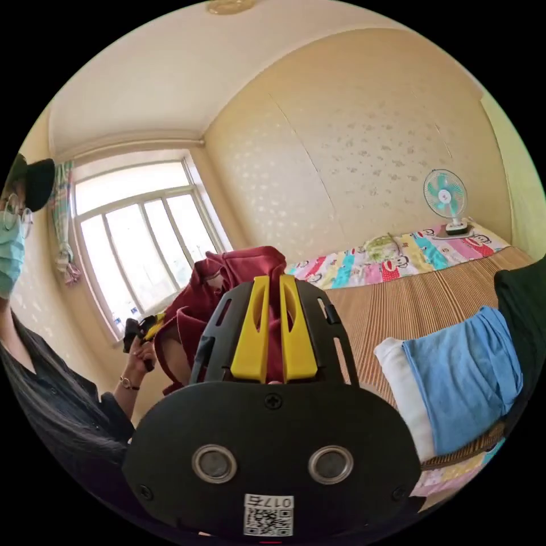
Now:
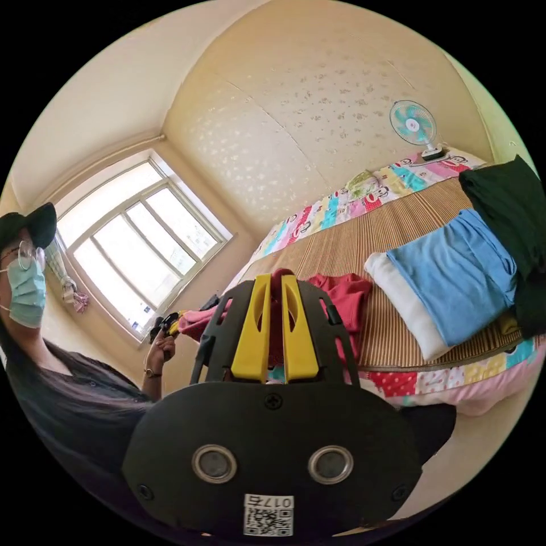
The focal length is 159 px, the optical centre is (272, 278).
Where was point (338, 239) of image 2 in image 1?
[348, 304]
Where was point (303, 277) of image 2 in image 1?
hidden
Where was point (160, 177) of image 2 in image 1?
[187, 182]
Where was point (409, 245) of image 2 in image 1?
[427, 339]
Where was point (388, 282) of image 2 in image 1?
[398, 380]
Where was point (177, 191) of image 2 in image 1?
[199, 202]
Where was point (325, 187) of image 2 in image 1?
[343, 242]
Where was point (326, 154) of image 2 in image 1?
[353, 209]
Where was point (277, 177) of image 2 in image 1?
[299, 219]
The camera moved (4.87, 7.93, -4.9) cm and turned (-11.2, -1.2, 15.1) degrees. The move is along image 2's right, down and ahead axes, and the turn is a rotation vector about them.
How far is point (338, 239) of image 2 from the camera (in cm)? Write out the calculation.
Same point in image 1: (348, 304)
Lens distortion: too large to triangulate
Depth ≈ 72.0 cm
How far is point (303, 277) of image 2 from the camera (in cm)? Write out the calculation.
Same point in image 1: hidden, so can't triangulate
Depth ≈ 68.6 cm
